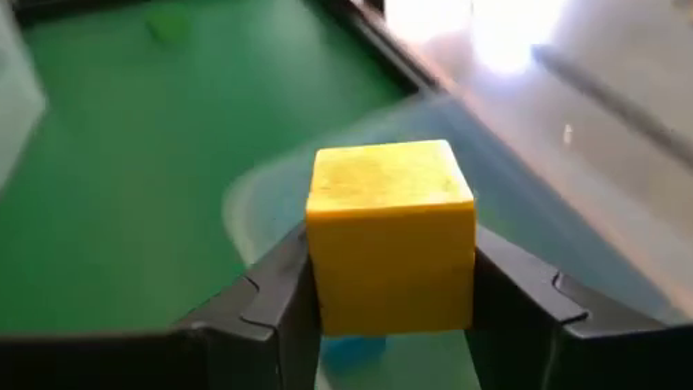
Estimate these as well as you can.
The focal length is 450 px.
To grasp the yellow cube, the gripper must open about 3.1 cm.
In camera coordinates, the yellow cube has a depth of 8.2 cm.
